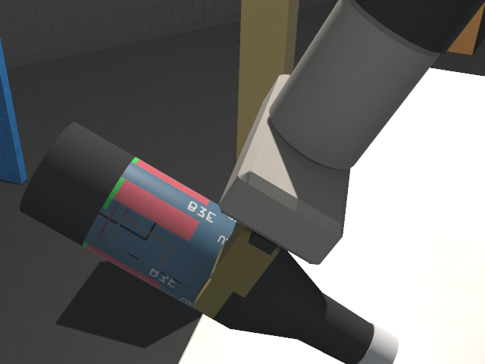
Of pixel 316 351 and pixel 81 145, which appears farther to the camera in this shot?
pixel 316 351

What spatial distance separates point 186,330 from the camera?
164.3 cm

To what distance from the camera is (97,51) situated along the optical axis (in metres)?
2.964

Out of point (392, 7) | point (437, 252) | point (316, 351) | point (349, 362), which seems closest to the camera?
point (392, 7)

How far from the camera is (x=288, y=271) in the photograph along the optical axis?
377 millimetres

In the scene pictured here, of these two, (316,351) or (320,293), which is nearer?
(320,293)

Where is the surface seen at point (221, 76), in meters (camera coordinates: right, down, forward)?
(-0.088, -0.445, 2.798)

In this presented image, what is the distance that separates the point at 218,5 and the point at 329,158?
118.55 inches

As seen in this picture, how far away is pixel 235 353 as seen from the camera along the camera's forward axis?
2.131 ft

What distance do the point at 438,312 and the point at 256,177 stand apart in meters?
0.484

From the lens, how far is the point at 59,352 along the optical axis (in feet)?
5.166

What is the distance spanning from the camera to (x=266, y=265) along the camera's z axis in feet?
1.040

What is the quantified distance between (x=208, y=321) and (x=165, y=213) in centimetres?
34.6

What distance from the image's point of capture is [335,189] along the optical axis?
12.29 inches

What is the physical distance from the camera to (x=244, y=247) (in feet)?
1.032

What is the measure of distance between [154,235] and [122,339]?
1.327 meters

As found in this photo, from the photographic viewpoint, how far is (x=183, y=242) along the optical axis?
360 millimetres

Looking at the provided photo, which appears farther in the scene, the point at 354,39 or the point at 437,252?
the point at 437,252

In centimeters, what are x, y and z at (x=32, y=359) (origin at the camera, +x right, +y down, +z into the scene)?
(-49.3, 41.8, 155.4)

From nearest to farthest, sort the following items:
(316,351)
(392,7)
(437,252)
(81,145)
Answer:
(392,7)
(81,145)
(316,351)
(437,252)

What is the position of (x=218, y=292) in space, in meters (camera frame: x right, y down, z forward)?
(-0.013, 0.058, 0.345)

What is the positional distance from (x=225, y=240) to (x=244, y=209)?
7.7 cm

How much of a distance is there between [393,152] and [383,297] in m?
0.302
